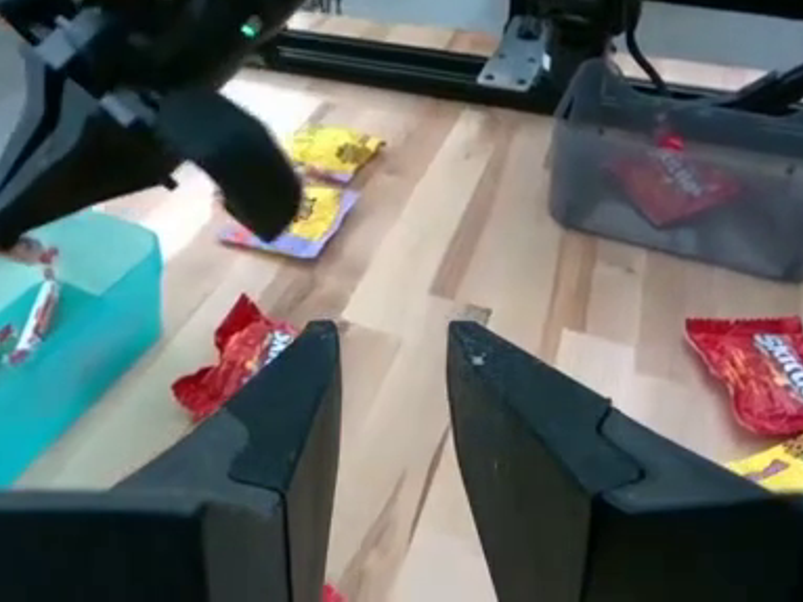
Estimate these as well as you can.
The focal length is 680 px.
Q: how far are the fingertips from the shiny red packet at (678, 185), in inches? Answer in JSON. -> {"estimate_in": 15.8}
